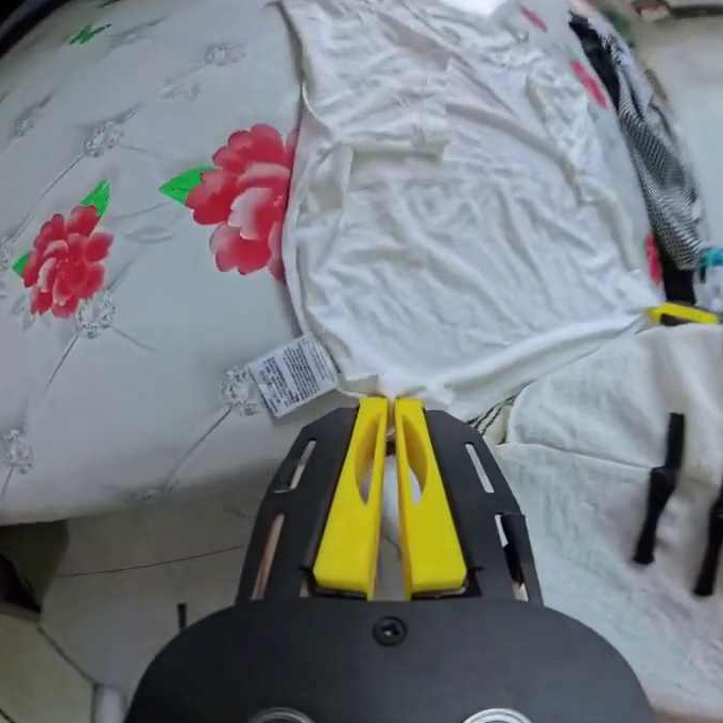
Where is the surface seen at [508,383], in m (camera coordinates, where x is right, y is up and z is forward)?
(0.141, -0.019, 0.266)

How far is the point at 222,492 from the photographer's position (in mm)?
190

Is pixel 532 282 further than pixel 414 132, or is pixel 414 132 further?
pixel 532 282

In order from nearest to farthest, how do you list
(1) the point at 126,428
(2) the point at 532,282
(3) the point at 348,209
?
(1) the point at 126,428, (3) the point at 348,209, (2) the point at 532,282

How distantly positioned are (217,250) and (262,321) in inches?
2.26

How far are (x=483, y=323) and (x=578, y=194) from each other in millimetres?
275

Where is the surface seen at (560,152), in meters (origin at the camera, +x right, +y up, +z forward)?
(0.248, 0.288, 0.288)

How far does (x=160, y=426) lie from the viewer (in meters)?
0.169

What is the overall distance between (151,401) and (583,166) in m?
0.571

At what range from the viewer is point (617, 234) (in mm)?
357

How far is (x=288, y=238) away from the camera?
193mm

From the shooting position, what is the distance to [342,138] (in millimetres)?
201

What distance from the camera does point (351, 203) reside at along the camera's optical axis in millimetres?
209

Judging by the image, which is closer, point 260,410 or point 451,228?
point 260,410

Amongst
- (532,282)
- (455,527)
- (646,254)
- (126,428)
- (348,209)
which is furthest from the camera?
(646,254)

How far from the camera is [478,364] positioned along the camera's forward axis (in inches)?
9.87

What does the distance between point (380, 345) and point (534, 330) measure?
174mm

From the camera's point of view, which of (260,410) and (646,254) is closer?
(260,410)

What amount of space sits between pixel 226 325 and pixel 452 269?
180 millimetres

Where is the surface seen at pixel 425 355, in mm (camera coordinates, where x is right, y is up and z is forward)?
(50, 6, 232)

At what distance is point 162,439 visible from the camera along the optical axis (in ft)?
0.559

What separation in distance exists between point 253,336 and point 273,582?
0.517 ft

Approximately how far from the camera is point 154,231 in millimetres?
164
